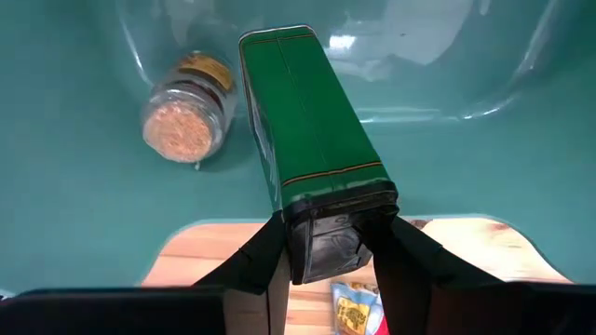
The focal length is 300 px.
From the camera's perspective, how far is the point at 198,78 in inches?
5.32

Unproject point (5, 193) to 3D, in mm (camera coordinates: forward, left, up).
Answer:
(112, 111, -9)

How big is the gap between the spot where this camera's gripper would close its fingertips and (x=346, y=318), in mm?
258

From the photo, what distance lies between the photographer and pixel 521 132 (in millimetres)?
171

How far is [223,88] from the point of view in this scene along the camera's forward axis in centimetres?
14.6

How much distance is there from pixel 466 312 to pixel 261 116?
75 mm

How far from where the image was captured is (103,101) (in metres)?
0.15

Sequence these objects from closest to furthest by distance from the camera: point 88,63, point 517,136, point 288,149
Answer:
point 288,149 → point 88,63 → point 517,136

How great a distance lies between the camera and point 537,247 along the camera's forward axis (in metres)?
0.13

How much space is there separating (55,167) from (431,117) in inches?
8.14

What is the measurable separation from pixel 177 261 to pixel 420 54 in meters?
0.28

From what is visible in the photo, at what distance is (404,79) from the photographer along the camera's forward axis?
7.16 inches

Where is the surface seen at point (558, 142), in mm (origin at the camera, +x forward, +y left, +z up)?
(156, -135, 14)

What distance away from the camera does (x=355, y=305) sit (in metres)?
0.31

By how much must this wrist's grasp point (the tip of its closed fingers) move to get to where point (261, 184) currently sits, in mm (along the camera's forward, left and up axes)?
(40, 30, 12)

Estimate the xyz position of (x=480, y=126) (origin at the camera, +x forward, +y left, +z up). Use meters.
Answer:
(0.189, -0.114, 0.028)

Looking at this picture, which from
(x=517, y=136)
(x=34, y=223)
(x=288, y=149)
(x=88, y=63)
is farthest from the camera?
(x=517, y=136)

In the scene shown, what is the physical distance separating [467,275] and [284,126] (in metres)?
0.06

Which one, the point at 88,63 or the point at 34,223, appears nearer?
the point at 34,223

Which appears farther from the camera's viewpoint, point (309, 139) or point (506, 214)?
point (506, 214)

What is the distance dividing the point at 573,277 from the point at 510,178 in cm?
5.4

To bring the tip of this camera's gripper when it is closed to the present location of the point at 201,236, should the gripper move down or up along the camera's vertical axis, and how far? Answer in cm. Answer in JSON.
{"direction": "down", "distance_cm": 4.2}

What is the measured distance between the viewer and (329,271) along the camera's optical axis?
98 mm

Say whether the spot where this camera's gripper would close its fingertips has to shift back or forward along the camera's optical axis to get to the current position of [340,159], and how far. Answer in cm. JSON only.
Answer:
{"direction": "back", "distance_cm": 2.9}

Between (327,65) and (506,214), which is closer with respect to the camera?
(327,65)

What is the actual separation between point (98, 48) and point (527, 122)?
9.30 inches

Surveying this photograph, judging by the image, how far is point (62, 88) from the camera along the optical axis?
0.14 m
